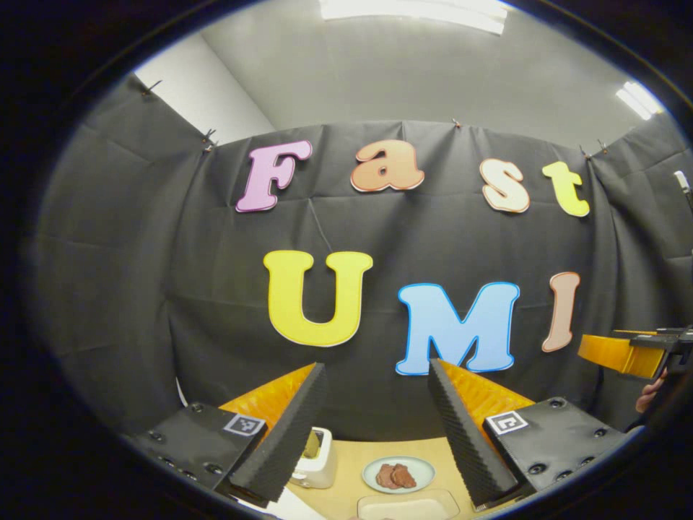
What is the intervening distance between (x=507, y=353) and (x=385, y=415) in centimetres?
45.2

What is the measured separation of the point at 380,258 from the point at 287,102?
233.7 cm

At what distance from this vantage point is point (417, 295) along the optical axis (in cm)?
63.0

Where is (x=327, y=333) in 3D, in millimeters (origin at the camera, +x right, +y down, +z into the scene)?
(-63, 256, 679)

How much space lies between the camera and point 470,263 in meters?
0.595

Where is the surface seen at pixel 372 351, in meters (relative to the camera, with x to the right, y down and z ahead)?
(0.073, 0.311, 0.639)

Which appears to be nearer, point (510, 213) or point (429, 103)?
point (510, 213)

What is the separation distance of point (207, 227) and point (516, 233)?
3.749ft

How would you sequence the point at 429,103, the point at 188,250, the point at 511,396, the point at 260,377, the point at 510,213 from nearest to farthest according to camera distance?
1. the point at 511,396
2. the point at 510,213
3. the point at 260,377
4. the point at 188,250
5. the point at 429,103

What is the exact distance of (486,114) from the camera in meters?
1.528

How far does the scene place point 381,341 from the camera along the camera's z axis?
64.0cm

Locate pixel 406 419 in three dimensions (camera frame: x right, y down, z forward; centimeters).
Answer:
(18.1, 60.6, 57.9)

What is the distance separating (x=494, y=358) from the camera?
1.679 feet

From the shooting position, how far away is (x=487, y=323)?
54.2 centimetres

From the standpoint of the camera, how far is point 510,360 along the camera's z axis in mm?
490

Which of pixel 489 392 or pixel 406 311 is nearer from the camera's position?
pixel 489 392

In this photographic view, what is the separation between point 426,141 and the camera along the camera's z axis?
2.399 ft

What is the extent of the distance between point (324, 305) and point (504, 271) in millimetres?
558

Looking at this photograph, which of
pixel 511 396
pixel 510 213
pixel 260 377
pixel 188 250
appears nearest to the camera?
pixel 511 396

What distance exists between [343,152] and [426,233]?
0.498 m

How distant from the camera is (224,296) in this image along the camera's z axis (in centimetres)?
75.9

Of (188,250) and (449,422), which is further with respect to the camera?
(188,250)

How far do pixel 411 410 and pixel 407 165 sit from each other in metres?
0.951
